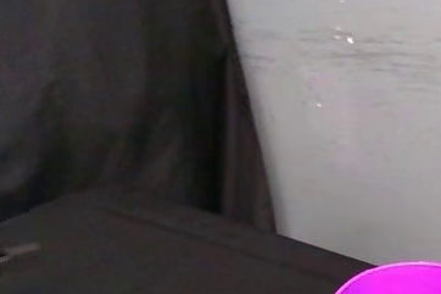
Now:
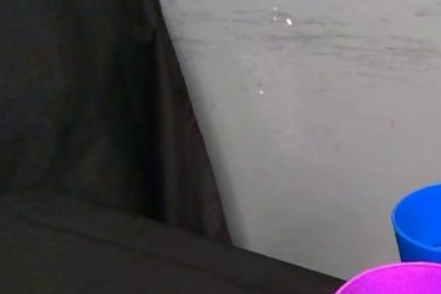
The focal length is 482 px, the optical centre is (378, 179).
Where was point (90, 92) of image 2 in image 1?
[167, 100]
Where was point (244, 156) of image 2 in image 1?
[298, 166]
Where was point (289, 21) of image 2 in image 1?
[350, 40]
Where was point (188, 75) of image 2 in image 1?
[251, 88]
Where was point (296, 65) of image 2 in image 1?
[354, 80]
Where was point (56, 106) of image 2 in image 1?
[137, 112]
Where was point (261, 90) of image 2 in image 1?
[319, 104]
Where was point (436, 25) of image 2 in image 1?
out of view
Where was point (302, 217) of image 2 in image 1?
[351, 226]
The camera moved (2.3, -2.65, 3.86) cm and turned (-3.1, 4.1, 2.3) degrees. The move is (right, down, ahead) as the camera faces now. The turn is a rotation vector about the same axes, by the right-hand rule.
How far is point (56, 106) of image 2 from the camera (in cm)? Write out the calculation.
Same point in image 1: (137, 112)
Lens distortion: too large to triangulate
Depth by eye ≈ 68.7 cm
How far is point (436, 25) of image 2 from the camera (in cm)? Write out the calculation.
Same point in image 1: out of view, so can't triangulate
Depth by eye ≈ 57.6 cm
